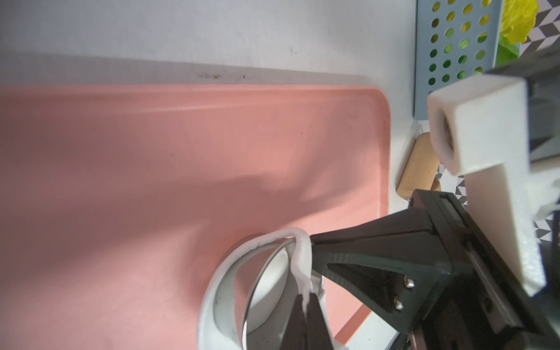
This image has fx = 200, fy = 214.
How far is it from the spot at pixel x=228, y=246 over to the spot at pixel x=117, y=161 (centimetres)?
8.0 centimetres or so.
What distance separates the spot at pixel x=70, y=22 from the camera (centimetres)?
It's roughly 8.2 centimetres from the lens.
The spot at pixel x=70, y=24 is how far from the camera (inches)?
3.2 inches, roughly.
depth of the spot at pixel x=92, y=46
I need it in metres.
Looks like 0.086 metres.
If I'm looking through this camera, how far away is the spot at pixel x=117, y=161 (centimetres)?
That's 9.6 centimetres.
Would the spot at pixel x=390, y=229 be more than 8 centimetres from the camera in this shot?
yes
